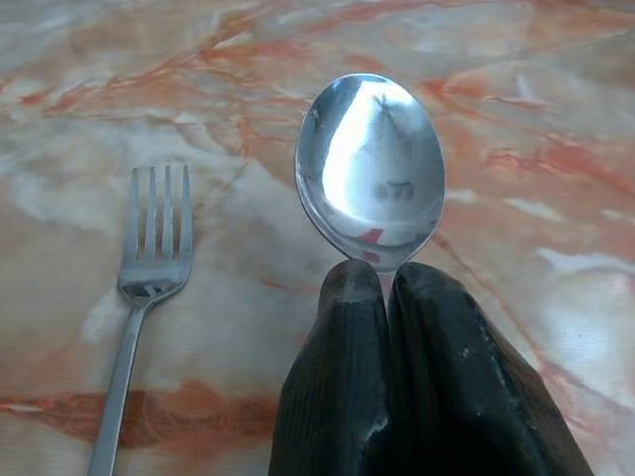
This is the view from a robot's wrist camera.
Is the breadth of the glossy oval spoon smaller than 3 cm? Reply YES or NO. NO
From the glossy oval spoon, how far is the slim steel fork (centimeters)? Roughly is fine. approx. 8 cm
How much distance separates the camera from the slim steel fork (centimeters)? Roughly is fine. approx. 15 cm
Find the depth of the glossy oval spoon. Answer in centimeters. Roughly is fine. approx. 13 cm
